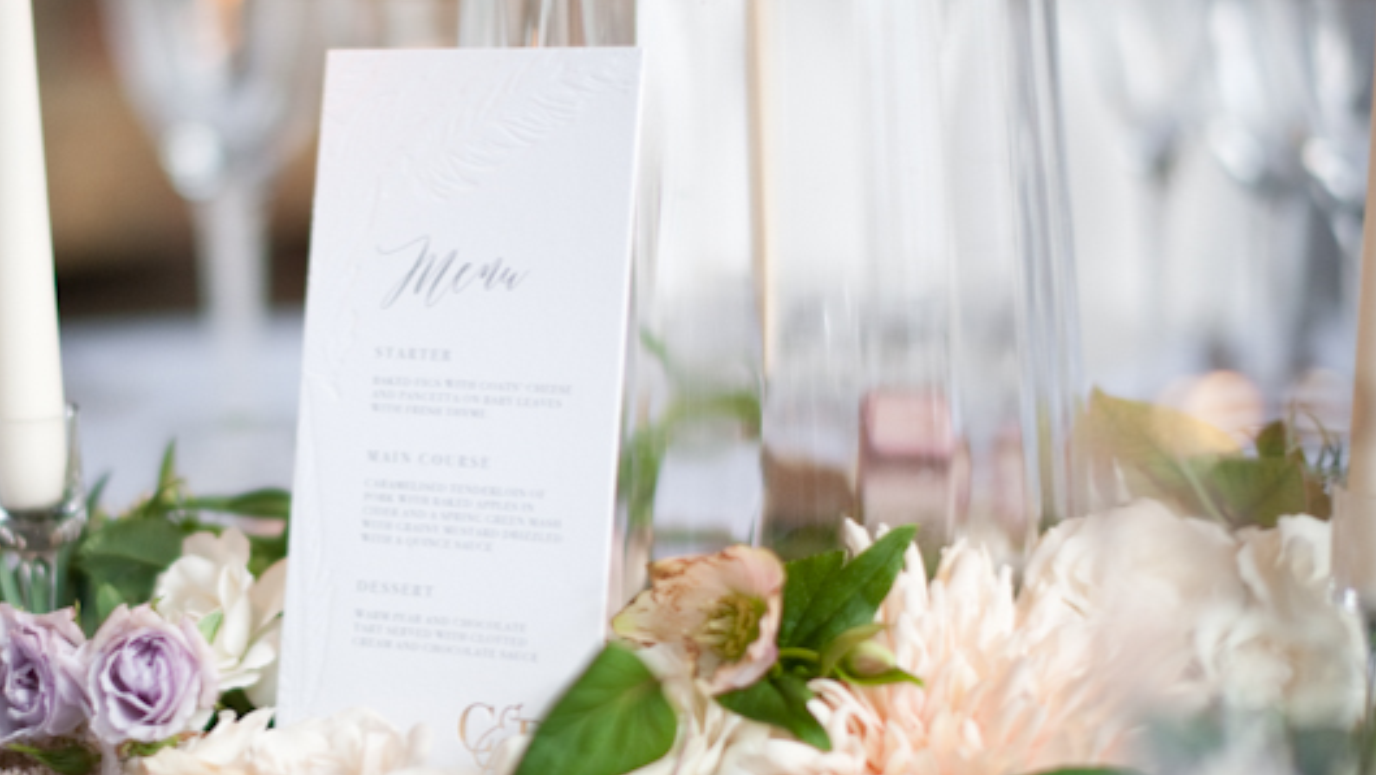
Along the viewing direction, how far away is point [893, 412], in m? 0.705 m
Between point [992, 27] and point [862, 685], how far is it, in m? 0.219 m
What distance is there between the white menu card at pixel [459, 383] and point [893, 412], in m? 0.137 m
Tell me the distance from the viewpoint to the white menu card at pixel [459, 383]. Give it in m. 0.673 m
Quick one: depth of point [349, 420], in m? 0.687 m
Report the depth value at point [862, 685]. Give it in m. 0.615 m
